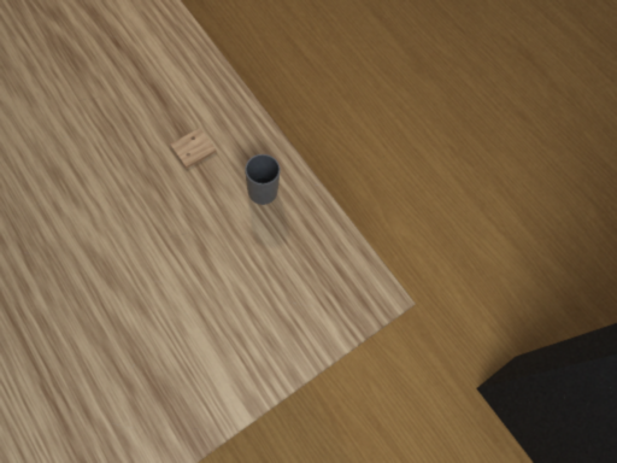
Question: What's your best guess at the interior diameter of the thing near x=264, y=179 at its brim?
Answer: 2.1 in

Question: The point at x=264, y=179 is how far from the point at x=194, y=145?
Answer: 5.7 in

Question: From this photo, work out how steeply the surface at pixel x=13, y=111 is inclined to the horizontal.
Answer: 0°

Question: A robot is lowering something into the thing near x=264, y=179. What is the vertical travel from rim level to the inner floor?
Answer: 3.2 in

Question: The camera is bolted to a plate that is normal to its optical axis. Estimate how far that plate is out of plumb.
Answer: 68°

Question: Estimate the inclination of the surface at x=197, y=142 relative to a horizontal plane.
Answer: 2°

